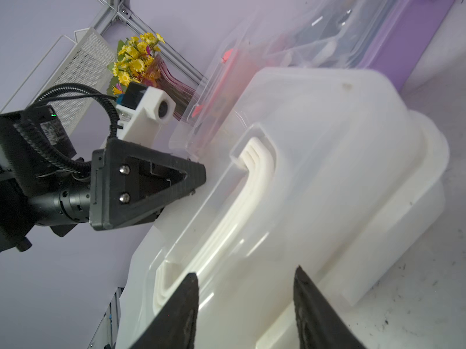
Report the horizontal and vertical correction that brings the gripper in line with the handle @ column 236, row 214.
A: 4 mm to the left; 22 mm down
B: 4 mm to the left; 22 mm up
B: 4 mm to the left; 22 mm up

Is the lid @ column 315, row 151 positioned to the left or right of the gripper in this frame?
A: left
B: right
B: right

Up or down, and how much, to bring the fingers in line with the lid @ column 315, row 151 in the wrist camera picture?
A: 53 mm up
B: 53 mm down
A: 53 mm up

